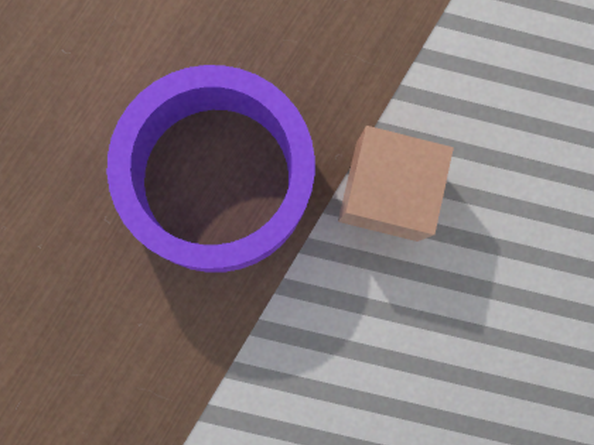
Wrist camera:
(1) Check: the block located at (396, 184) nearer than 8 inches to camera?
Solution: no
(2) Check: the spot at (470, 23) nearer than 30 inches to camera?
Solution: yes
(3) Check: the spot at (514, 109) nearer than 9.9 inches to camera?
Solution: no
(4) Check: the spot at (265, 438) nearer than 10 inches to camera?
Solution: no
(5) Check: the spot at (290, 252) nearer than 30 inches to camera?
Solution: yes
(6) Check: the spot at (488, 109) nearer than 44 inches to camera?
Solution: yes
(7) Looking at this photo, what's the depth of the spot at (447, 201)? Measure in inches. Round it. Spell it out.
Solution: eighteen inches
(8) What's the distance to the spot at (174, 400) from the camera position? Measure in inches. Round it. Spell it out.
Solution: seventeen inches
